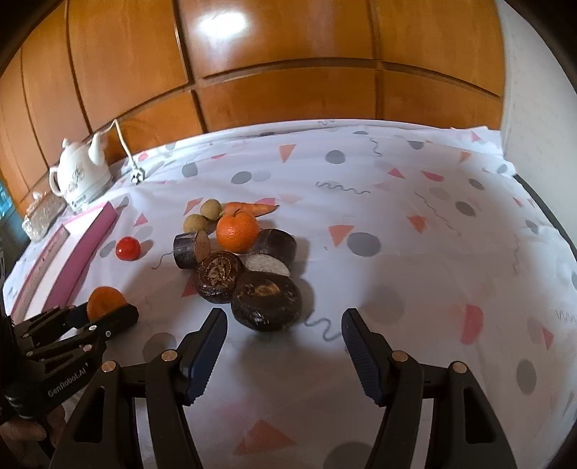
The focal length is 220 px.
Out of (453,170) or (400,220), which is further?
(453,170)

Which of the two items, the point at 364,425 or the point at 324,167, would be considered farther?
the point at 324,167

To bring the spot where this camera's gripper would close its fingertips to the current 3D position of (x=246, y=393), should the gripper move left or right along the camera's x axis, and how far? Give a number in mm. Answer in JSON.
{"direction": "left", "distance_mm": 22}

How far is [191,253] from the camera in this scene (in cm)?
16.8

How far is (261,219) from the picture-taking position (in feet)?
0.745

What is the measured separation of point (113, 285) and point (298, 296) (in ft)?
0.633

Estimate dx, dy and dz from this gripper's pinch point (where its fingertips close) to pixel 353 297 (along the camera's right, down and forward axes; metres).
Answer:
(0.048, -0.004, 0.019)

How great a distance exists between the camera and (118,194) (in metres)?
0.317

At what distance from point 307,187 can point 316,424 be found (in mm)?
241

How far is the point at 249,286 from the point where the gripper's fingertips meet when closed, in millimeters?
27

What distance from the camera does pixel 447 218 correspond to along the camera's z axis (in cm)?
19.1

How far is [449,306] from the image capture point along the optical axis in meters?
0.126

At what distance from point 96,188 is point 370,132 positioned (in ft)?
2.058

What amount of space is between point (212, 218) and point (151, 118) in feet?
1.371

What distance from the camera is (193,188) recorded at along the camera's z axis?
296mm

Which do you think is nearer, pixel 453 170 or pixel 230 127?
pixel 453 170

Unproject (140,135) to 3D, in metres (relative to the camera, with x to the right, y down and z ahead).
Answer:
(-0.365, -0.299, 0.426)

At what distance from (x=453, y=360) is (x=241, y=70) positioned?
0.537 meters

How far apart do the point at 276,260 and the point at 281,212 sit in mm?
94

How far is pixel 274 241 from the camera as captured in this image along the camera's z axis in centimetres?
15.7

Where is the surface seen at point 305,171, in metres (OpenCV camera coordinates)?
(0.030, -0.108, 0.287)

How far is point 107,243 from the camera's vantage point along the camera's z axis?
0.234 meters

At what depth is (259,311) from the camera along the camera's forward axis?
0.409 ft

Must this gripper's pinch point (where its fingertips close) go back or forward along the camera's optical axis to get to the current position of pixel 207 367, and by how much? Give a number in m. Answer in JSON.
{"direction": "back", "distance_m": 0.053}

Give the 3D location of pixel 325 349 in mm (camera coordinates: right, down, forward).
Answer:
(26, 60, 125)

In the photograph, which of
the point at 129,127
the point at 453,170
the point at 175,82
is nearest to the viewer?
the point at 453,170

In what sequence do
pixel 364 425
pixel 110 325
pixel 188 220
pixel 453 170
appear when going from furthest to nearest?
pixel 453 170 → pixel 188 220 → pixel 110 325 → pixel 364 425
